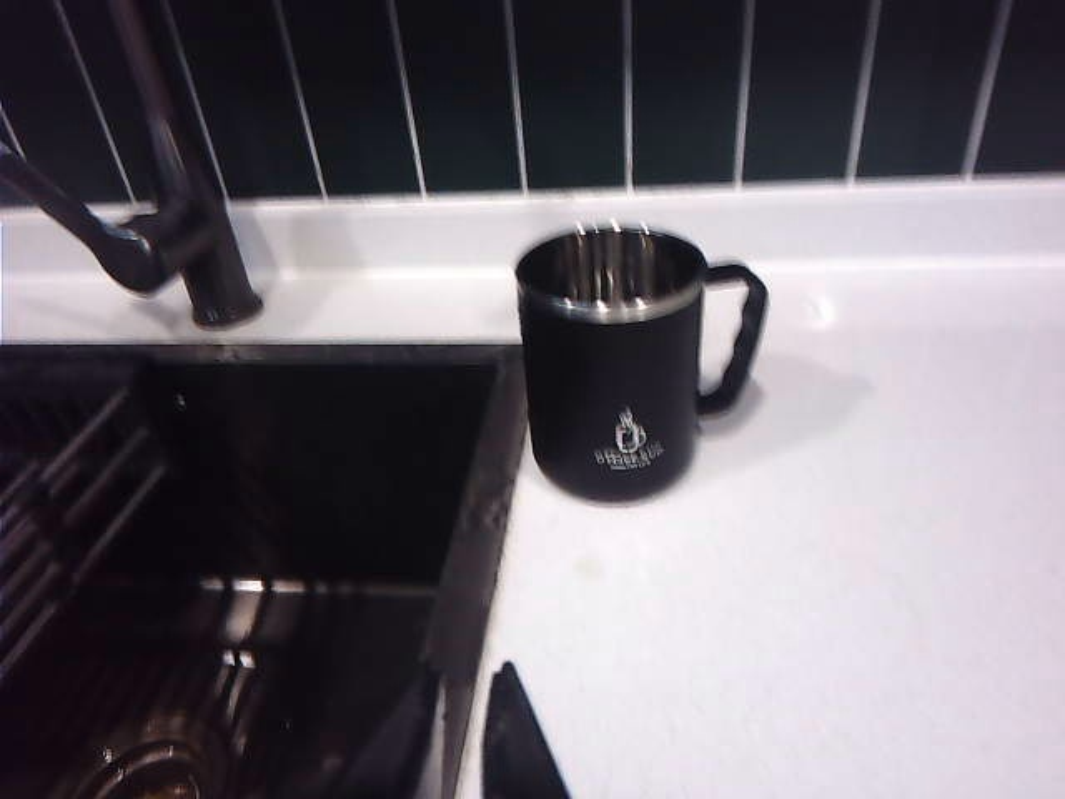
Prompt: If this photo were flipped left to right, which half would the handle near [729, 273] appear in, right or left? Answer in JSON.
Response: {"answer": "left"}

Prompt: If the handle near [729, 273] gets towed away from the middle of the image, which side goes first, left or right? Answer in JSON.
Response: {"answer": "right"}

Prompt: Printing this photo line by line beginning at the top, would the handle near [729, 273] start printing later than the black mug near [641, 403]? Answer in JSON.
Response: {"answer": "no"}

